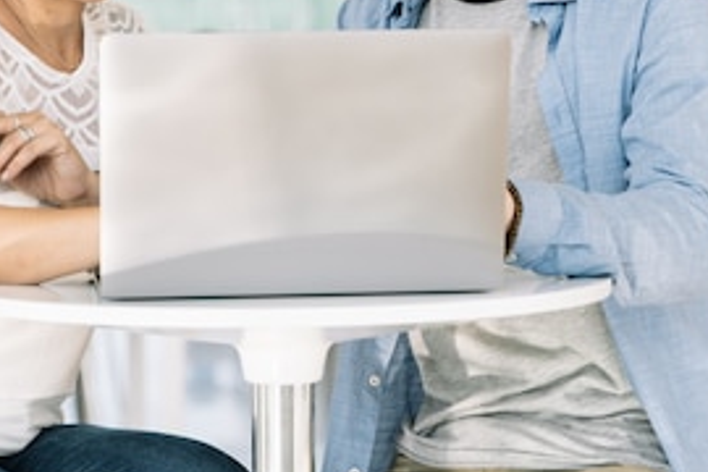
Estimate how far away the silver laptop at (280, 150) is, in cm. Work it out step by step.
Endpoints: (99, 168), (508, 163)
Real size ≈ 33.2 cm
Size in pixels = sqrt((508 - 99)^2 + (168 - 163)^2) = 409 px
Focal length ≈ 2550 px
Distance from the camera = focal length * real size / size in pixels = 2550 * 33.2 / 409 = 207.0 cm
